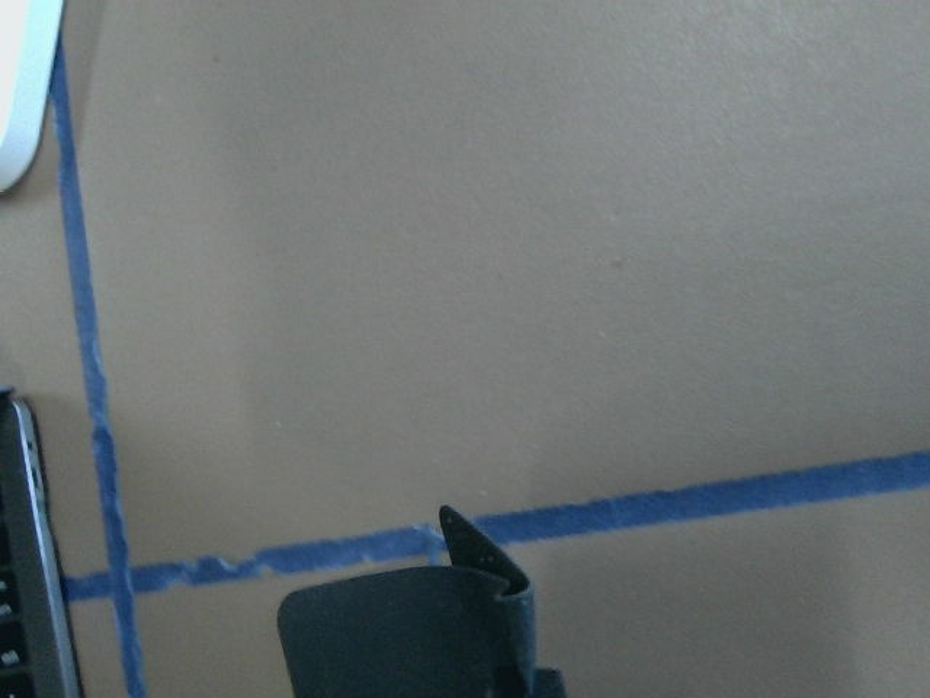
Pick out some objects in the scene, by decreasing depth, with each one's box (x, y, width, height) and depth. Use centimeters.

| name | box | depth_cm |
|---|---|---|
| white plastic object | [0, 0, 62, 192] | 26.4 |
| black keyboard | [0, 387, 80, 311] | 25.1 |

